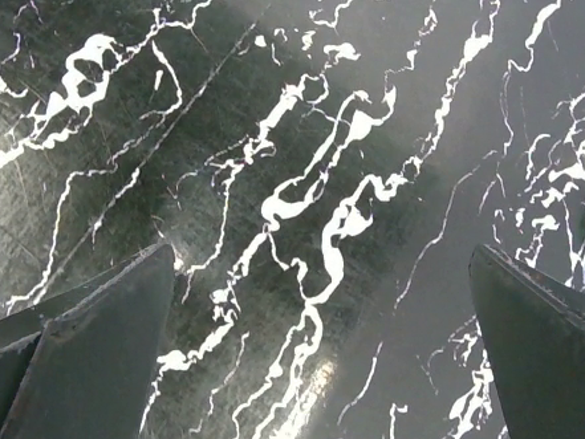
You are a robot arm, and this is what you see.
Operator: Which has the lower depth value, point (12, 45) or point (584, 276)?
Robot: point (12, 45)
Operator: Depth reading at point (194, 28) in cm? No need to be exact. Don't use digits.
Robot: thirty centimetres
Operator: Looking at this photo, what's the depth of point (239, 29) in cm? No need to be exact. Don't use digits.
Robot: thirty-one centimetres
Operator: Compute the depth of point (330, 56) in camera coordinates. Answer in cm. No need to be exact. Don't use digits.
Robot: thirty-two centimetres
